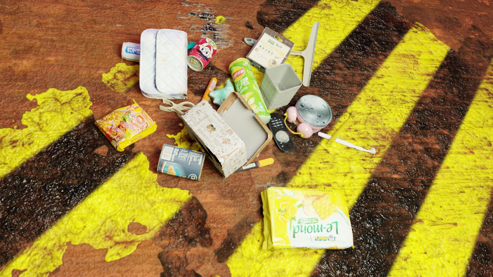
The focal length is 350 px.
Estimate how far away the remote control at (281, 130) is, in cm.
105.6
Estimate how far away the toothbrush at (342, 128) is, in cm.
111.5
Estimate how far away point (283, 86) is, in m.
1.04
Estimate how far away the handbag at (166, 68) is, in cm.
100.8
